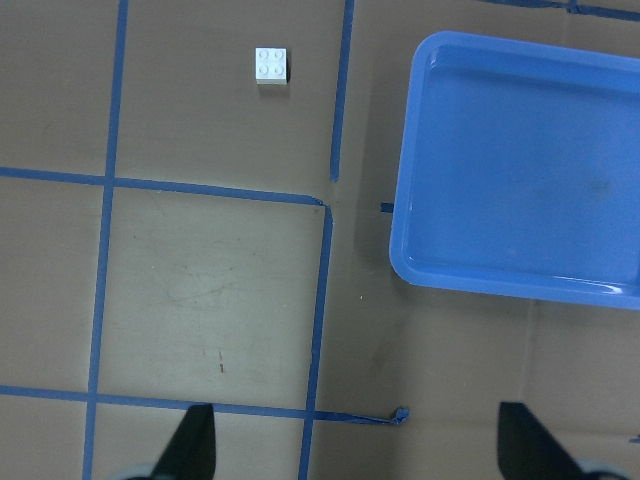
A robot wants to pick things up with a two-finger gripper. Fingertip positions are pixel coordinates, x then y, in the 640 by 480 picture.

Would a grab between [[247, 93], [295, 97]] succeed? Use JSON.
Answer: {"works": false, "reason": "misses"}

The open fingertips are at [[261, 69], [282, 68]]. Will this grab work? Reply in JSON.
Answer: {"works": false, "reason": "too_narrow"}

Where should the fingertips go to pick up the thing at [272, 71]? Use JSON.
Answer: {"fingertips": [[247, 67], [296, 69]]}

